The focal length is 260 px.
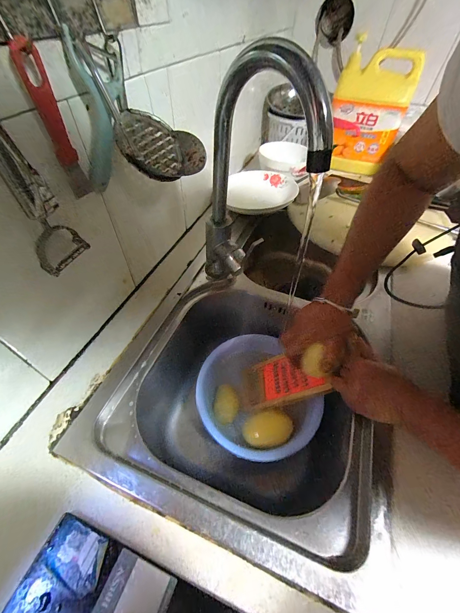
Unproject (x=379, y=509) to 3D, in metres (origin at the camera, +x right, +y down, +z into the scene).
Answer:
(0.162, 0.219, 0.280)

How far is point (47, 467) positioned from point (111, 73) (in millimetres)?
443

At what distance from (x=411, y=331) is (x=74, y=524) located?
504 mm

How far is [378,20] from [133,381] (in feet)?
3.541

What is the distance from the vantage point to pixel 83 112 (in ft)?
0.924

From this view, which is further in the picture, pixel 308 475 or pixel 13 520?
pixel 308 475

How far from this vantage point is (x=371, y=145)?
2.262 ft

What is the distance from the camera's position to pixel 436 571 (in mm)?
247

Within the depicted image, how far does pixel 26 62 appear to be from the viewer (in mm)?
213

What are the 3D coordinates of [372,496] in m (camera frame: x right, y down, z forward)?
(0.159, 0.213, 0.290)

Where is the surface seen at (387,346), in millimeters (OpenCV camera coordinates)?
(251, 65, 415)

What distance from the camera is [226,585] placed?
24.0 centimetres

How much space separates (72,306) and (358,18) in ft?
3.356

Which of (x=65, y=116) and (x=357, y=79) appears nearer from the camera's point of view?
(x=65, y=116)

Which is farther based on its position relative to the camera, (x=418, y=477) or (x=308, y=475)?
(x=308, y=475)

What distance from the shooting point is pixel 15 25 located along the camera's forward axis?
0.673 ft

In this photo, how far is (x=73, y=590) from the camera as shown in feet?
0.748

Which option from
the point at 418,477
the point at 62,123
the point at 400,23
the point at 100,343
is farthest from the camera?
the point at 400,23

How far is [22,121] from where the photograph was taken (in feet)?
0.761

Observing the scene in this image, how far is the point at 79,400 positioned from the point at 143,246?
9.90 inches

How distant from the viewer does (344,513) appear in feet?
0.937

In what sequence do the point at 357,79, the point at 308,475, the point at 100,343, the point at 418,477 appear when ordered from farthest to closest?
the point at 357,79 → the point at 308,475 → the point at 100,343 → the point at 418,477

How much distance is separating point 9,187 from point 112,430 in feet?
0.945
